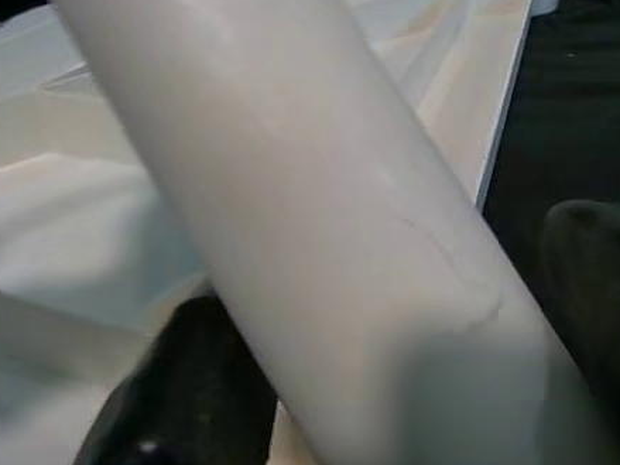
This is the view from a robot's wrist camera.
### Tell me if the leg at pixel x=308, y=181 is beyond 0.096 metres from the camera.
No.

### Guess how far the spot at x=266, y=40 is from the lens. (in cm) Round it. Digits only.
6

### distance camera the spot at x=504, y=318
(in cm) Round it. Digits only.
7

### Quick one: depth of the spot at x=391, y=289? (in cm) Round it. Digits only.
6

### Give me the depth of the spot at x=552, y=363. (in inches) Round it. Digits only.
3

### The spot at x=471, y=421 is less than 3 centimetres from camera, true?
No.

